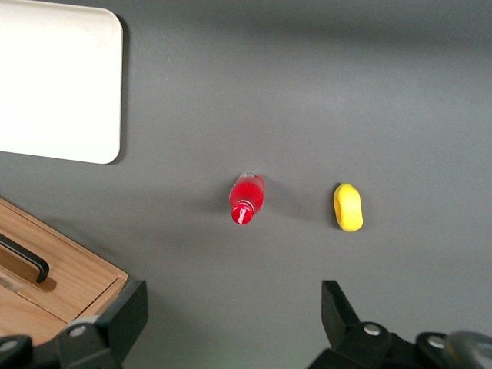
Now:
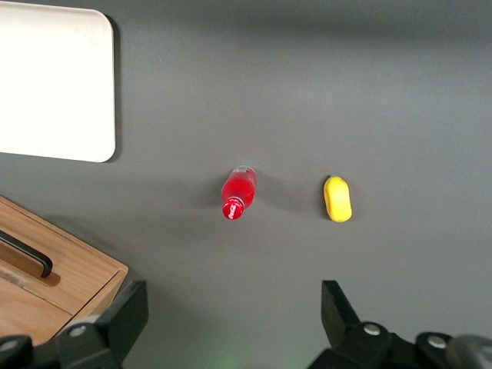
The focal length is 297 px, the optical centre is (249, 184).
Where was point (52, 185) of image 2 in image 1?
[52, 187]
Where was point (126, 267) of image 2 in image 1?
[125, 274]
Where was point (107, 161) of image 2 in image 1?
[110, 162]
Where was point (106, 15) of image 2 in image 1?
[116, 15]
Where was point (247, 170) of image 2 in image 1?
[256, 175]
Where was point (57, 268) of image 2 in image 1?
[53, 273]
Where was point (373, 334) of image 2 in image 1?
on the gripper
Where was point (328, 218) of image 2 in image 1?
[338, 227]
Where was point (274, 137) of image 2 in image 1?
[283, 142]
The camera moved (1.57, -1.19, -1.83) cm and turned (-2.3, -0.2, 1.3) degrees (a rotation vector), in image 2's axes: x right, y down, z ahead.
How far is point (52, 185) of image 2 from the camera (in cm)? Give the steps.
Match in image 1: (52, 187)
Lens distortion: small
Without the rotation = (52, 187) rotated by (2.3, 0.2, -1.3) degrees = (53, 180)
Disparity in y = 180 - 185 = -5 px, too small to triangulate
Depth by eye ≈ 59.2 cm
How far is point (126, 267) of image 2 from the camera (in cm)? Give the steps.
Match in image 1: (125, 274)
Lens distortion: small
Without the rotation = (125, 274) rotated by (2.3, 0.2, -1.3) degrees = (130, 264)
Disparity in x = 130 - 126 = 4 px, too small to triangulate
Depth by eye ≈ 62.1 cm
